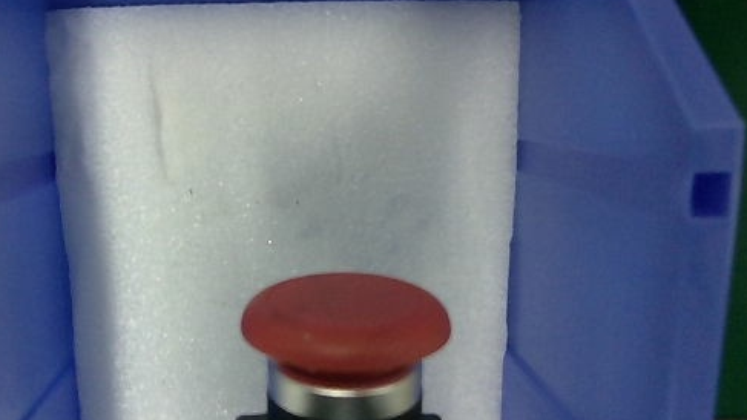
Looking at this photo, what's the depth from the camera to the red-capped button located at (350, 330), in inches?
Approximately 5.4 inches

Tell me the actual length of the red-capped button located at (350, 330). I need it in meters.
Approximately 0.041 meters

